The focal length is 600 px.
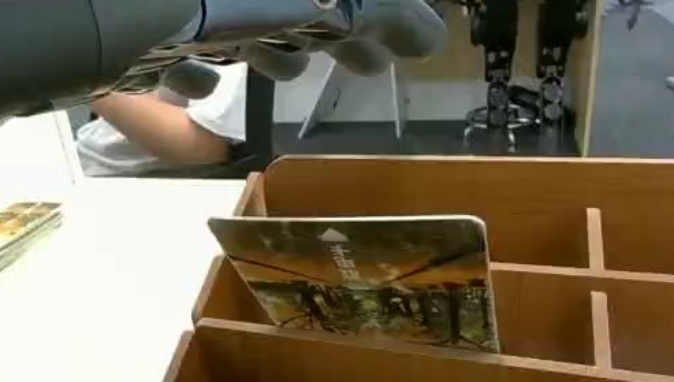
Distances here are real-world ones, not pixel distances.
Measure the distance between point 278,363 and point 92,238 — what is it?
0.382 m

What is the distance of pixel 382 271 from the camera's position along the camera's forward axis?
0.383 feet

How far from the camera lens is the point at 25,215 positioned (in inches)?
18.89

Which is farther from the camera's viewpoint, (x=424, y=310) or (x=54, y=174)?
(x=54, y=174)

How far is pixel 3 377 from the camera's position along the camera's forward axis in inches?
12.70

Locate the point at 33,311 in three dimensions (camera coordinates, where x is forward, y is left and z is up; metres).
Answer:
(0.384, 0.208, -0.082)

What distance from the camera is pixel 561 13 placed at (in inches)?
76.93

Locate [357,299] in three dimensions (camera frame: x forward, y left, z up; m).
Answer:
(0.127, -0.004, -0.023)

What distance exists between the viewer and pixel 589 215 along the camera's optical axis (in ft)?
0.519

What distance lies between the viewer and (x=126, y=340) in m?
0.353

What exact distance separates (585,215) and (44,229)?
1.451ft

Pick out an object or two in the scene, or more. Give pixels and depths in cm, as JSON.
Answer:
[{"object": "card", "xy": [364, 278], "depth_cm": 12.0}]

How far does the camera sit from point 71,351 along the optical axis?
34.4 centimetres

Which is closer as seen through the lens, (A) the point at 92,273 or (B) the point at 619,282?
(B) the point at 619,282

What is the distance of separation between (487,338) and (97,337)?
0.968ft

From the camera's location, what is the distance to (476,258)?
0.108m

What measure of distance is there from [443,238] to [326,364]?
56 millimetres

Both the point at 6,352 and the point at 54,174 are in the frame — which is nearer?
the point at 6,352
